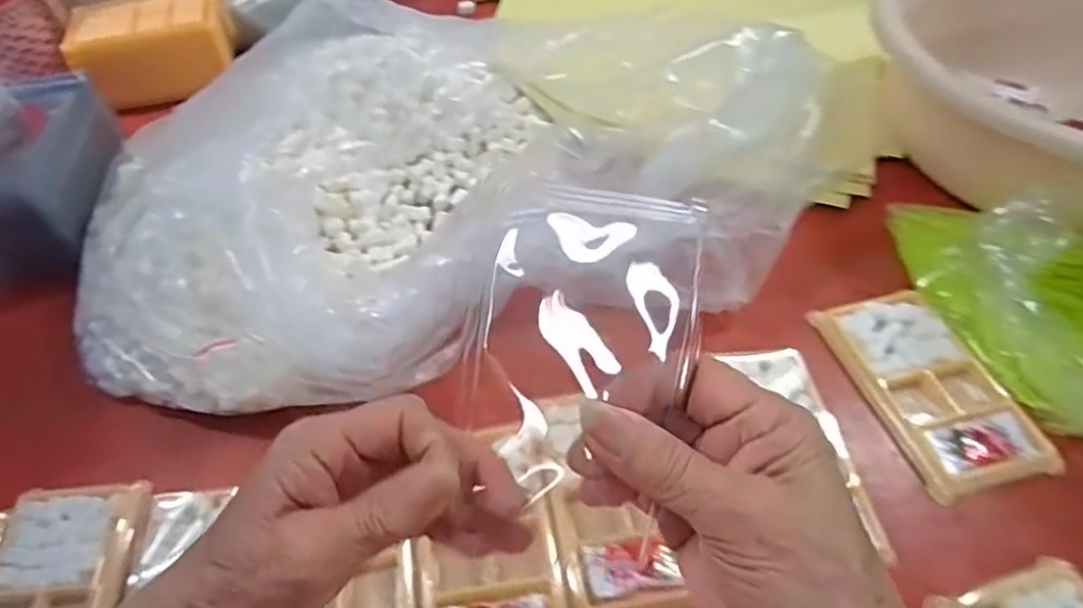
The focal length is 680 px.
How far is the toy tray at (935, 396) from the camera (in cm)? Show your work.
Edges: (807, 315), (1063, 472)
Physical size ≈ 19.0 cm
Size in pixels = √((1063 − 807)² + (472 − 315)²) = 300 px
Depth = focal length × physical size / size in pixels = 680 × 19.0 / 300 = 43.1 cm
